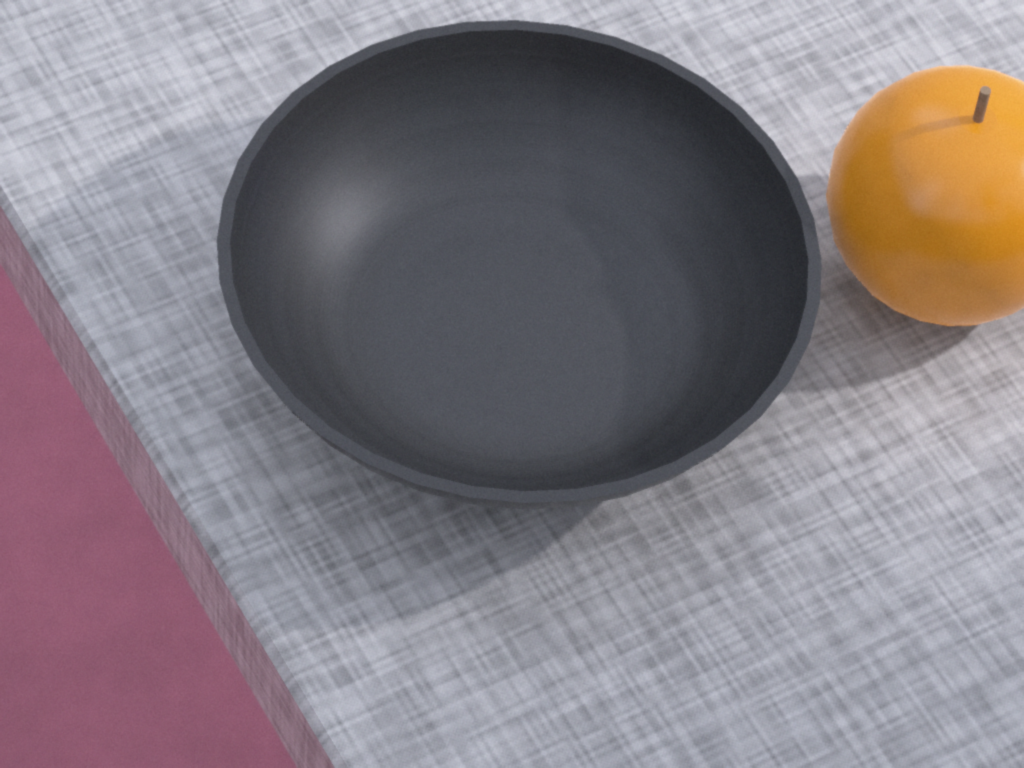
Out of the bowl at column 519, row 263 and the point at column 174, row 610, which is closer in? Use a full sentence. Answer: Out of the bowl at column 519, row 263 and the point at column 174, row 610, closest to the camera is the bowl at column 519, row 263.
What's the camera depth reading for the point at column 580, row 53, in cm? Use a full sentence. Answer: The point at column 580, row 53 lies at roughly 88.4 cm from the camera.
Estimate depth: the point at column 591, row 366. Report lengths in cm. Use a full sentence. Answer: The point at column 591, row 366 is at a depth of 86.3 cm.
